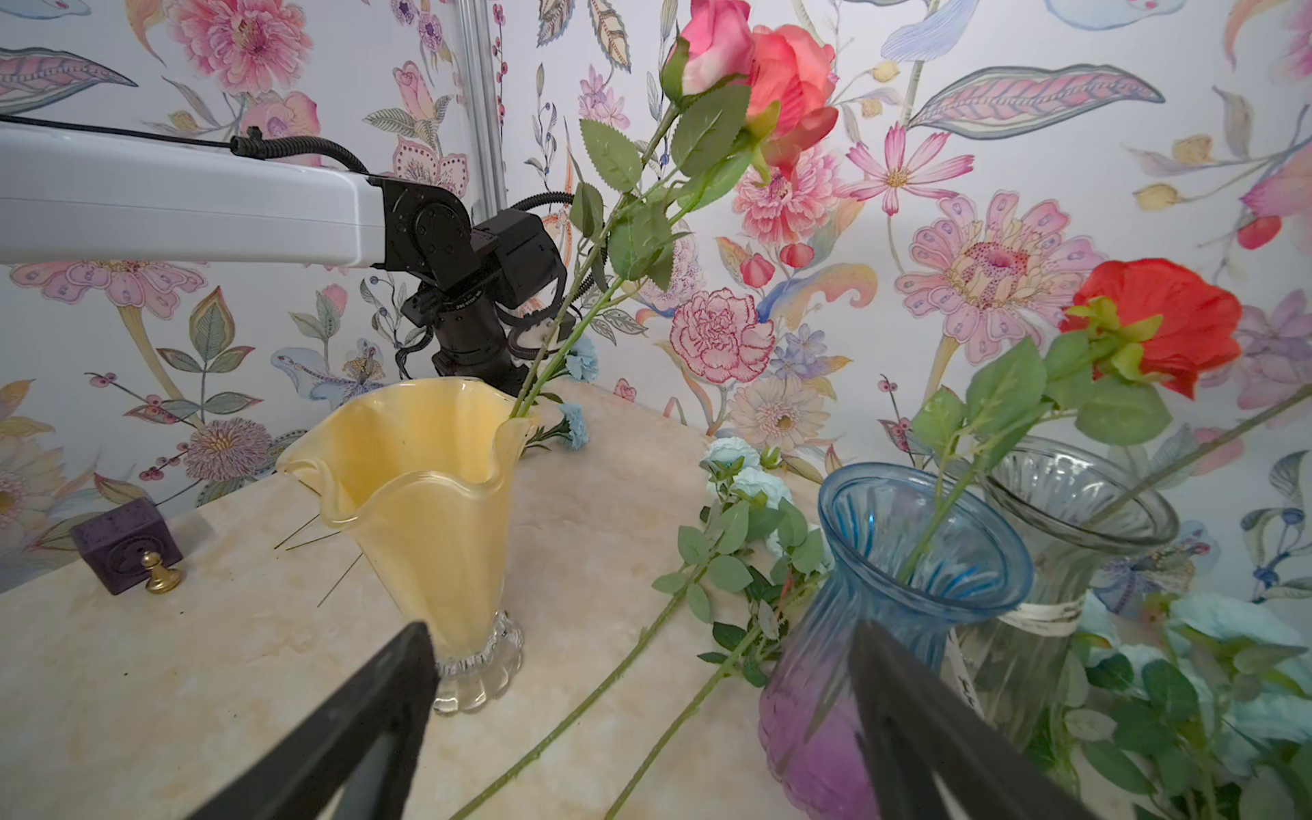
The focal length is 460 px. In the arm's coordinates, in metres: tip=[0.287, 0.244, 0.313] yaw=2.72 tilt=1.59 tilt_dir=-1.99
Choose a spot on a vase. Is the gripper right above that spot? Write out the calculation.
Vase: at (877, 499)
Going straight down, the gripper lands: below the image
Error right in the image ≈ 0.144 m
Error up in the image ≈ 0.164 m
Image right, in the arm's axes = (cos(yaw), sin(yaw)) = (cos(2.72), sin(2.72)) = (-0.912, 0.409)
Image up, in the arm's axes = (-sin(yaw), cos(yaw)) = (-0.409, -0.912)
Move = error right × image right + error up × image up = 0.144 × (-0.912, 0.409) + 0.164 × (-0.409, -0.912) = (-0.198, -0.091) m
Goal = tip + move = (0.287, 0.244) + (-0.198, -0.091) = (0.089, 0.153) m
Length of the move = √((-0.198)² + (-0.091)²) = 0.218 m
Lined up (within 0.02 m)? 0.218 ≥ 0.02, so no
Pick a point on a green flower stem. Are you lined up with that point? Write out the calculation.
Green flower stem: at (649, 633)
Going straight down, the gripper lands: below the image
Error right in the image ≈ 0.009 m
Error up in the image ≈ 0.230 m
Image right, in the arm's axes = (cos(yaw), sin(yaw)) = (cos(2.72), sin(2.72)) = (-0.912, 0.409)
Image up, in the arm's axes = (-sin(yaw), cos(yaw)) = (-0.409, -0.912)
Move = error right × image right + error up × image up = 0.009 × (-0.912, 0.409) + 0.230 × (-0.409, -0.912) = (-0.102, -0.206) m
Goal = tip + move = (0.287, 0.244) + (-0.102, -0.206) = (0.185, 0.038) m
Length of the move = √((-0.102)² + (-0.206)²) = 0.230 m
Lined up (within 0.02 m)? 0.230 ≥ 0.02, so no
